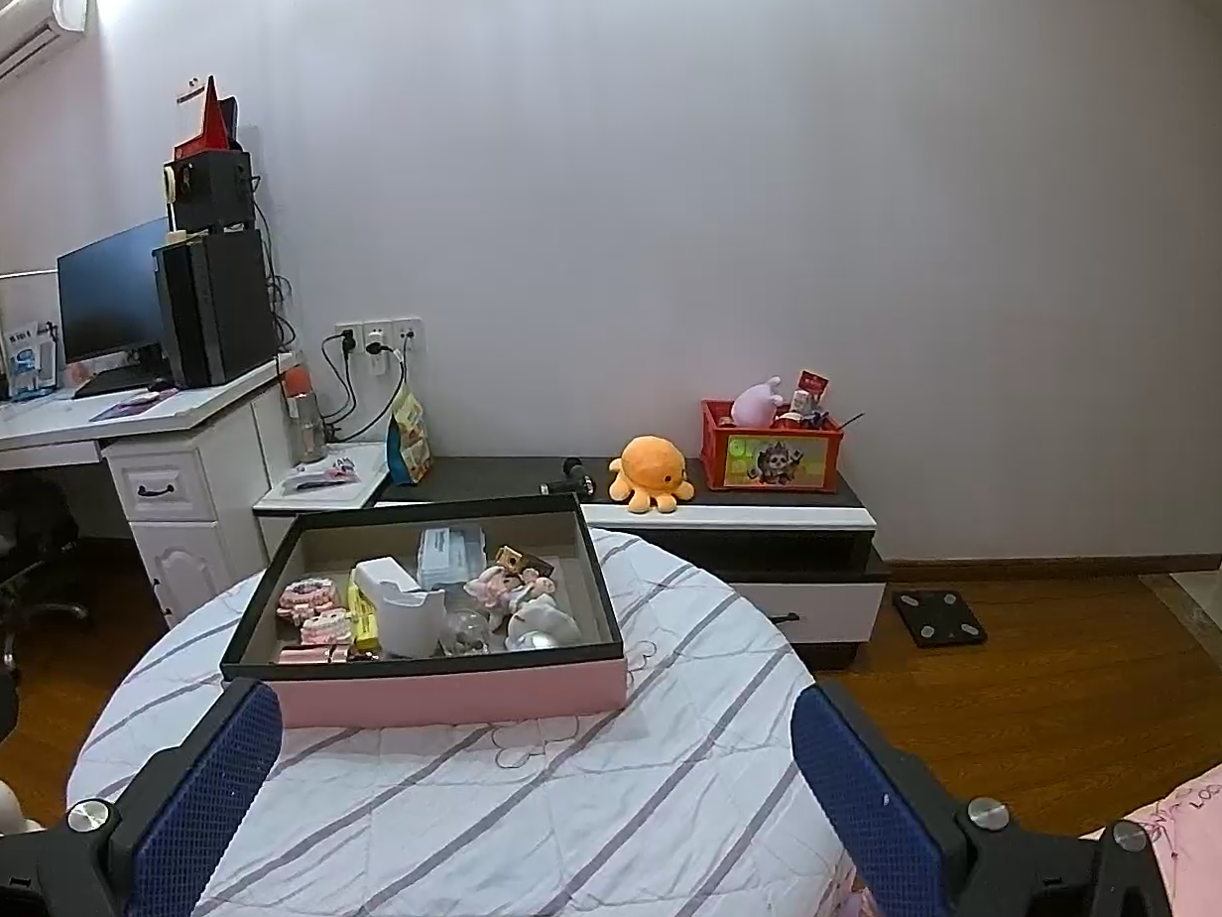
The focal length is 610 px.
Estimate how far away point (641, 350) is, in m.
1.505
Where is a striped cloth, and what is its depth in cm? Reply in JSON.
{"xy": [495, 876], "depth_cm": 29.2}
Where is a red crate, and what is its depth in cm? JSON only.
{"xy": [773, 455], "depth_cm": 135.8}
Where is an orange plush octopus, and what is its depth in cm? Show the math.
Location: (651, 474)
Opposite edges: (651, 435), (651, 511)
Apparent size = 511 - 435 = 76 px
True size ~ 17.0 cm
Depth = focal length * true size / apparent size = 610 * 17.0 / 76 = 136.4 cm
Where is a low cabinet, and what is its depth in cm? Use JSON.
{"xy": [743, 519], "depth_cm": 127.9}
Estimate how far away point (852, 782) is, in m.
0.081
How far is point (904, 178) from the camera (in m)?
1.196
